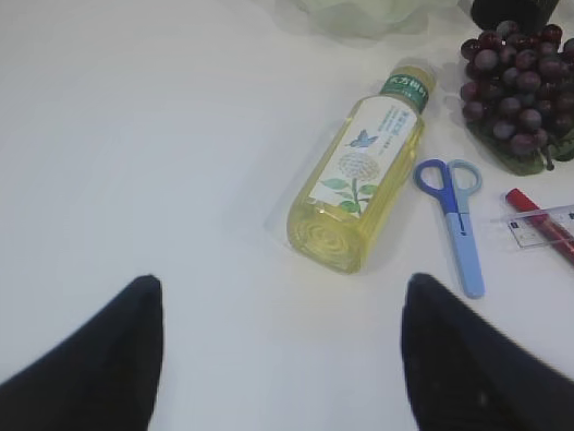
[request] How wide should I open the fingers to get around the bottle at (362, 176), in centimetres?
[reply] I'd say 6.1 centimetres.
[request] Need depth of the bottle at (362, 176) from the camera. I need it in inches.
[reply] Roughly 14.5 inches.
